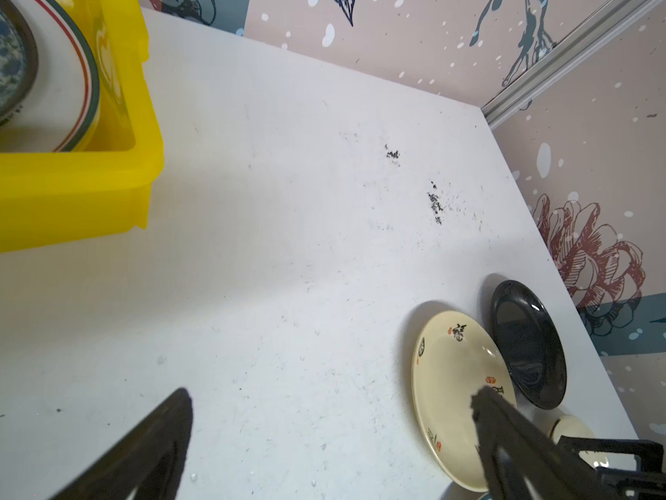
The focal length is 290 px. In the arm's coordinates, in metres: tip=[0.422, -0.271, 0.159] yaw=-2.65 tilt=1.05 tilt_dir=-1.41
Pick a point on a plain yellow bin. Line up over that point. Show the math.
Plain yellow bin: pixel (31, 186)
Where the gripper would land: (225, 405)
Offset right in the image ≈ -0.110 m
Offset up in the image ≈ 0.074 m
Image right, in the arm's axes = (cos(yaw), sin(yaw)) = (cos(-2.65), sin(-2.65)) = (-0.882, -0.472)
Image up, in the arm's axes = (-sin(yaw), cos(yaw)) = (0.472, -0.882)
Move = offset right × image right + offset up × image up = -0.110 × (-0.882, -0.472) + 0.074 × (0.472, -0.882) = (0.132, -0.013) m
New position = tip + move = (0.422, -0.271) + (0.132, -0.013) = (0.554, -0.284) m
Distance to move = √(0.132² + (-0.013)²) = 0.133 m
Lined up before moving (within 0.02 m)? 0.133 ≥ 0.02, so no
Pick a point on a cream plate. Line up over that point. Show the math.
Cream plate: pixel (458, 364)
Where the gripper would land: (225, 405)
Offset right in the image ≈ 0.248 m
Offset up in the image ≈ 0.035 m
Image right, in the arm's axes = (cos(yaw), sin(yaw)) = (cos(-2.65), sin(-2.65)) = (-0.882, -0.472)
Image up, in the arm's axes = (-sin(yaw), cos(yaw)) = (0.472, -0.882)
Move = offset right × image right + offset up × image up = 0.248 × (-0.882, -0.472) + 0.035 × (0.472, -0.882) = (-0.202, -0.148) m
New position = tip + move = (0.422, -0.271) + (-0.202, -0.148) = (0.220, -0.419) m
Distance to move = √((-0.202)² + (-0.148)²) = 0.250 m
Lined up before moving (within 0.02 m)? 0.250 ≥ 0.02, so no
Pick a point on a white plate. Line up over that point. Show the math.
White plate: pixel (51, 120)
Where the gripper would land: (225, 405)
Offset right in the image ≈ -0.141 m
Offset up in the image ≈ 0.150 m
Image right, in the arm's axes = (cos(yaw), sin(yaw)) = (cos(-2.65), sin(-2.65)) = (-0.882, -0.472)
Image up, in the arm's axes = (-sin(yaw), cos(yaw)) = (0.472, -0.882)
Move = offset right × image right + offset up × image up = -0.141 × (-0.882, -0.472) + 0.150 × (0.472, -0.882) = (0.195, -0.066) m
New position = tip + move = (0.422, -0.271) + (0.195, -0.066) = (0.617, -0.337) m
Distance to move = √(0.195² + (-0.066)²) = 0.206 m
Lined up before moving (within 0.02 m)? 0.206 ≥ 0.02, so no
